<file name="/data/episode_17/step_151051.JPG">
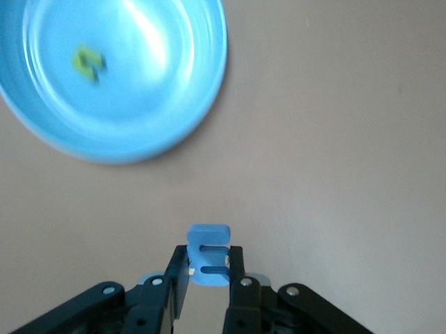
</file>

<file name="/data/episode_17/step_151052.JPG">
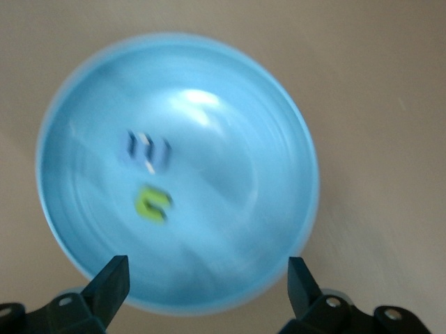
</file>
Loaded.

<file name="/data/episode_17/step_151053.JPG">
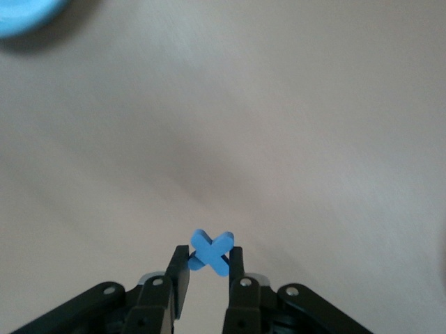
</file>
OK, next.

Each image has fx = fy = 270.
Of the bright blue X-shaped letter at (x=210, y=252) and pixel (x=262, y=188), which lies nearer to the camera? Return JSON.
{"estimate": "bright blue X-shaped letter at (x=210, y=252)"}

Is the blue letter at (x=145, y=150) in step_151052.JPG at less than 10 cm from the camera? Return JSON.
{"estimate": false}

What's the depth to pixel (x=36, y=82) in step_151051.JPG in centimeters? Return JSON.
{"estimate_cm": 23.6}

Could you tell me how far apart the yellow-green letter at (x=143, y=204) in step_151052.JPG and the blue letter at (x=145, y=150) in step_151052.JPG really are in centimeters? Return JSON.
{"estimate_cm": 4.3}

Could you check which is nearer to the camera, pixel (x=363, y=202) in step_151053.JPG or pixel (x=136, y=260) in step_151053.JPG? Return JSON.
{"estimate": "pixel (x=363, y=202) in step_151053.JPG"}

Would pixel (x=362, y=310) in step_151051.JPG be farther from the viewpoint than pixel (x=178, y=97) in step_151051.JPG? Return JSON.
{"estimate": true}

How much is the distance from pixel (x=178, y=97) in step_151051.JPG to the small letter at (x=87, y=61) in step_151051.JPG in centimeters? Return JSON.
{"estimate_cm": 8.6}

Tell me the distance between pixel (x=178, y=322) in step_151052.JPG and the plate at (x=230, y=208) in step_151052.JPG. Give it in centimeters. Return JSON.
{"estimate_cm": 11.7}

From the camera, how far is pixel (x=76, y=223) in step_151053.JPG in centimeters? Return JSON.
{"estimate_cm": 26.7}

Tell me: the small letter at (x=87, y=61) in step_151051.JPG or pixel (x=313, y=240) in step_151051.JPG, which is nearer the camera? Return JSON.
{"estimate": "small letter at (x=87, y=61) in step_151051.JPG"}

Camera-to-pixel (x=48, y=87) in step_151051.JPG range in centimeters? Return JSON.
{"estimate_cm": 23.9}

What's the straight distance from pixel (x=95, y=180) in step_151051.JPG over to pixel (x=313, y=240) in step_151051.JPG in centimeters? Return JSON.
{"estimate_cm": 22.5}

